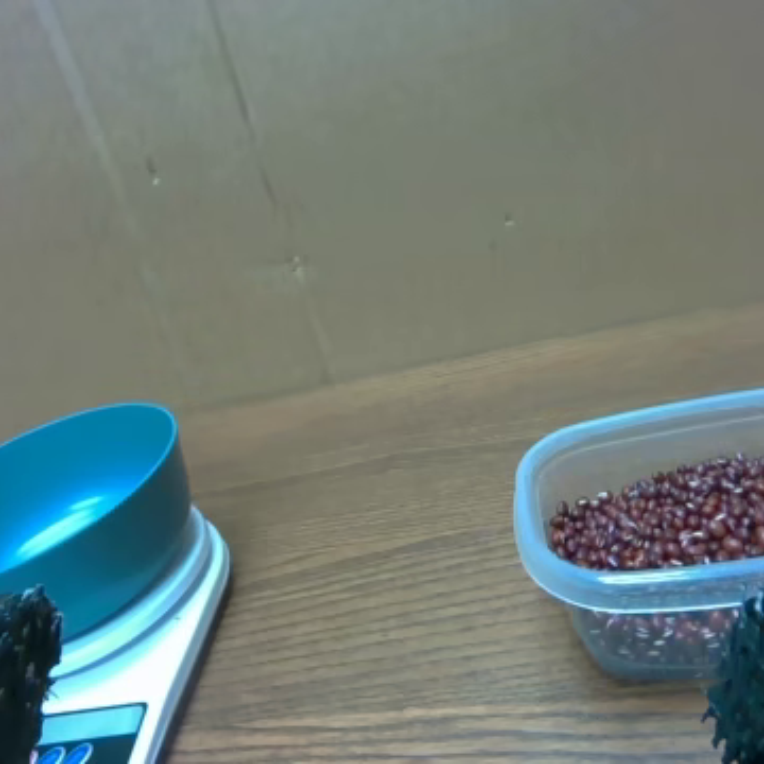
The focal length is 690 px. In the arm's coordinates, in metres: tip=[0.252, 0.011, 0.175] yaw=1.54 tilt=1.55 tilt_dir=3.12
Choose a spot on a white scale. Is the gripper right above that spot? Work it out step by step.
White scale: pixel (128, 669)
Going straight down, the gripper lands: below the image
Offset right in the image ≈ -0.186 m
Offset up in the image ≈ 0.177 m
Image right, in the arm's axes = (cos(yaw), sin(yaw)) = (cos(1.54), sin(1.54)) = (0.031, 1.000)
Image up, in the arm's axes = (-sin(yaw), cos(yaw)) = (-1.000, 0.031)
Move = offset right · image right + offset up · image up = -0.186 · (0.031, 1.000) + 0.177 · (-1.000, 0.031) = (-0.183, -0.181) m
Target = tip + move = (0.252, 0.011) + (-0.183, -0.181) = (0.069, -0.170) m
Length of the move = √((-0.183)² + (-0.181)²) = 0.257 m
Lined up (within 0.02 m)? 0.257 ≥ 0.02, so no
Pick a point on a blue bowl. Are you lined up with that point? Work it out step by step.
Blue bowl: pixel (60, 512)
Going straight down, the gripper lands: below the image
Offset right in the image ≈ -0.264 m
Offset up in the image ≈ 0.293 m
Image right, in the arm's axes = (cos(yaw), sin(yaw)) = (cos(1.54), sin(1.54)) = (0.031, 1.000)
Image up, in the arm's axes = (-sin(yaw), cos(yaw)) = (-1.000, 0.031)
Move = offset right · image right + offset up · image up = -0.264 · (0.031, 1.000) + 0.293 · (-1.000, 0.031) = (-0.301, -0.255) m
Target = tip + move = (0.252, 0.011) + (-0.301, -0.255) = (-0.049, -0.244) m
Length of the move = √((-0.301)² + (-0.255)²) = 0.394 m
Lined up (within 0.02 m)? 0.394 ≥ 0.02, so no
